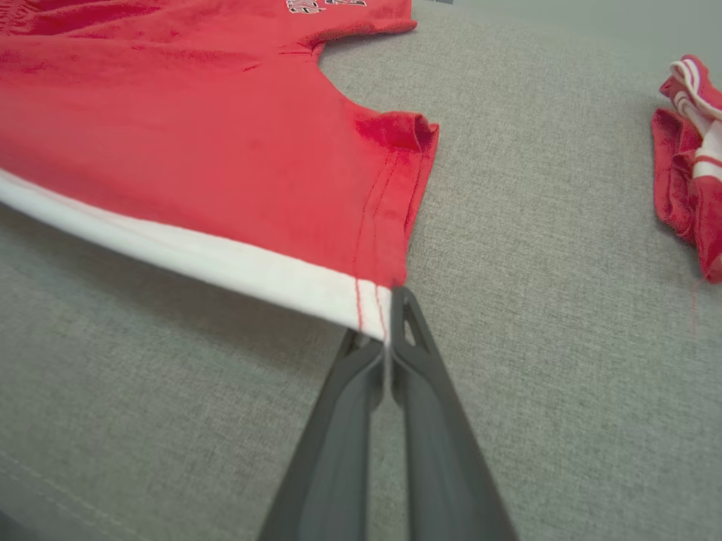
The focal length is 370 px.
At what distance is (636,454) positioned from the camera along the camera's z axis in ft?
0.392

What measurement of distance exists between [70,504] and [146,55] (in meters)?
0.227

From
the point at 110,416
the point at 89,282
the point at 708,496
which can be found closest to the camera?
the point at 708,496

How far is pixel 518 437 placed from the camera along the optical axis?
12.5 centimetres

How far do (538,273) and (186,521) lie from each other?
0.524 feet

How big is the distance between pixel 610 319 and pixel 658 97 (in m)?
0.194

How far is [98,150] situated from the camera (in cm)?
17.2

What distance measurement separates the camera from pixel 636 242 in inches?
6.50

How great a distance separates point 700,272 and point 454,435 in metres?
0.165

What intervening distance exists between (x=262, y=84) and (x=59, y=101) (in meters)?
0.106

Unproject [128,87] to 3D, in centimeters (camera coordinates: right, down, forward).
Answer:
(-12.9, -10.2, 20.8)

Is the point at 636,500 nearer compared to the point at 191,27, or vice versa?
the point at 636,500

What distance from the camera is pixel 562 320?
0.475 feet

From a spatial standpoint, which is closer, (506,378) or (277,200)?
(506,378)

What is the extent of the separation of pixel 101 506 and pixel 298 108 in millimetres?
191

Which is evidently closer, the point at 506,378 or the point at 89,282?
the point at 506,378

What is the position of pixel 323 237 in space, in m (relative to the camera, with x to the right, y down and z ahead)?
(-0.014, -0.013, 0.148)

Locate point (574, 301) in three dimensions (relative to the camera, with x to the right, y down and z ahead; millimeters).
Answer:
(88, 13, 149)

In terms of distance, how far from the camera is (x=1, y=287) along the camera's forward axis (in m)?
0.167

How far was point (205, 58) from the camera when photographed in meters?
0.223

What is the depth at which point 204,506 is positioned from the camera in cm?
12.4

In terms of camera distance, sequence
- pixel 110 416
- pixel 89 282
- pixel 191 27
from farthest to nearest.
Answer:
pixel 191 27 > pixel 89 282 > pixel 110 416

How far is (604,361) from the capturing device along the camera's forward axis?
0.136 metres
